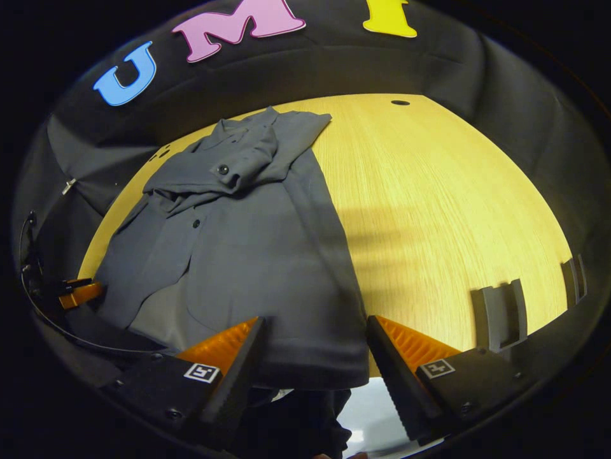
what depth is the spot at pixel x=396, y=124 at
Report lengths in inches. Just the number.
13.2
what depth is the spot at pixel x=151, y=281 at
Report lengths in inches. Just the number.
8.7
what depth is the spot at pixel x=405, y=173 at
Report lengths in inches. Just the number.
9.4
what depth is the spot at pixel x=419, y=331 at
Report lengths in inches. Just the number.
5.0
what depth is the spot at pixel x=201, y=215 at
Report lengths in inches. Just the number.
10.9
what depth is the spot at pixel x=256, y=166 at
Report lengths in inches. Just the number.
9.9
